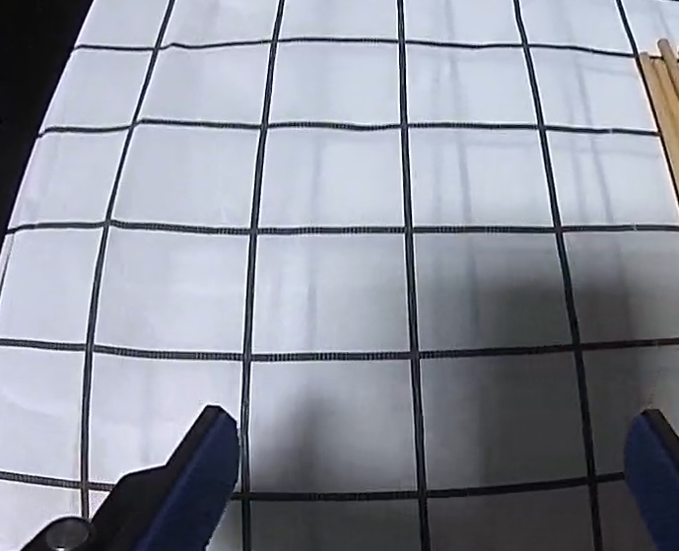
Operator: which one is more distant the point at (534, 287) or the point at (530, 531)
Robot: The point at (534, 287)
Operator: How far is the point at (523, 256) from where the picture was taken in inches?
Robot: 7.1 in
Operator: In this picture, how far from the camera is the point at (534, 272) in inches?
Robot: 7.0 in
